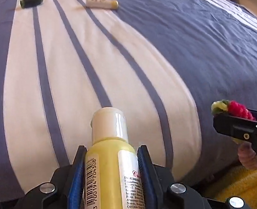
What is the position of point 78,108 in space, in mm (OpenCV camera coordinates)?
(-46, 4, 180)

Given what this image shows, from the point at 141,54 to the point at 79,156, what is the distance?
0.182 meters

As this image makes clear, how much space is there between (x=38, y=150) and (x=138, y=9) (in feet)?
1.148

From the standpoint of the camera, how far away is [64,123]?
0.170 metres

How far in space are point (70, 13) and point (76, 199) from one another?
1.168 ft

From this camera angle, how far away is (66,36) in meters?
0.274

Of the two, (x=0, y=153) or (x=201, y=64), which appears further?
(x=201, y=64)

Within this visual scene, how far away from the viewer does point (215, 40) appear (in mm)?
326

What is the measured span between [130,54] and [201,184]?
0.499 m

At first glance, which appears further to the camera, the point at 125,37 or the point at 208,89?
the point at 125,37

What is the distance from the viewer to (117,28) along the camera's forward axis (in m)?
0.303

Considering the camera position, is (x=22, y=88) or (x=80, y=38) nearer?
(x=22, y=88)

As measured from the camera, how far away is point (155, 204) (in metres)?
0.073

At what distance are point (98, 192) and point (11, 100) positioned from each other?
0.144 metres

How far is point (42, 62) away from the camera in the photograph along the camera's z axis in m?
0.222

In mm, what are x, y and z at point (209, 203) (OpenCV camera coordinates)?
(36, 42, 73)

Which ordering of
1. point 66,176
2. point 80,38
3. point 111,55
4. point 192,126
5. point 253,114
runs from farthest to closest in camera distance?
point 80,38, point 111,55, point 192,126, point 253,114, point 66,176

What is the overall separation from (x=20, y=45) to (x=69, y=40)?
0.073 meters

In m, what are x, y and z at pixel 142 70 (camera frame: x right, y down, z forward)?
(0.016, -0.039, 0.227)

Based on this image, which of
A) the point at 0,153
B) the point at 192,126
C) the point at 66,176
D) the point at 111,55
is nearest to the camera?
the point at 66,176

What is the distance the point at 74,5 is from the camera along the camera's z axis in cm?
37.7

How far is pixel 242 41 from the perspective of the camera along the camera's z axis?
1.236 feet

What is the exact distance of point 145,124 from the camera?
192mm
